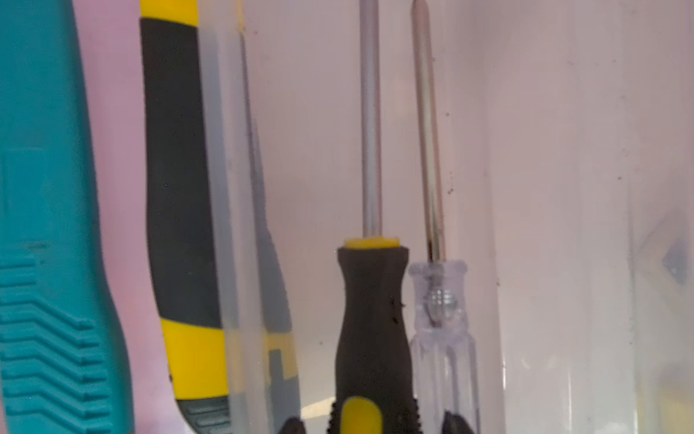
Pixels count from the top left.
Q1. Between pixel (103, 367) and pixel (530, 124), how far is it (cm)? Leave out the unit.
A1. 23.7

Q2. For this image, determine the depth of pixel (515, 429). Use cm. Leave out the unit.
A2. 23.6

Q3. How far do you reckon pixel (531, 245) is from pixel (515, 429) (cm)? Leave out the unit.
A3. 10.6

Q4. What's the depth to pixel (372, 392) (cm)? Leave out the unit.
A4. 9.2

